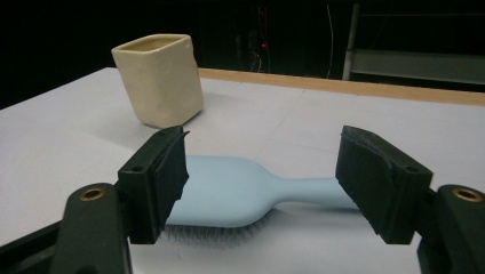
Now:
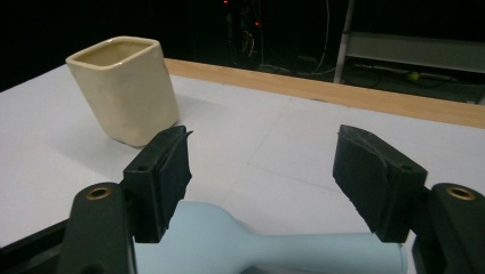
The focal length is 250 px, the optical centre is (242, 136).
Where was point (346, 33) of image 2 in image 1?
[349, 51]
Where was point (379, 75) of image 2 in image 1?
hidden
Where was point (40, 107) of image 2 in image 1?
[75, 104]
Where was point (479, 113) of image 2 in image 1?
[481, 99]
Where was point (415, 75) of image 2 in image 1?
hidden
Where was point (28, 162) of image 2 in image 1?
[69, 144]
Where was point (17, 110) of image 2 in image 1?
[55, 107]
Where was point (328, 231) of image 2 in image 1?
hidden
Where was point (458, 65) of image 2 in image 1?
[461, 78]
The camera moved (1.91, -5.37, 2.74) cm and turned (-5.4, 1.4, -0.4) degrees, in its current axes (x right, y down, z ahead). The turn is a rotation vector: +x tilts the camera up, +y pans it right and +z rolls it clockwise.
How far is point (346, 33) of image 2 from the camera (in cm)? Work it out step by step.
Match in image 1: (349, 51)
Lens distortion: small
Without the rotation = (349, 51) rotated by (5.4, -1.4, 0.4) degrees = (346, 26)
Parallax in y = 26 - 33 = -7 px, too small to triangulate
Depth by eye ~ 135.8 cm
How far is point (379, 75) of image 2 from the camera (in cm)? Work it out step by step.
Match in image 1: hidden, so can't triangulate
Depth by eye ~ 179.2 cm
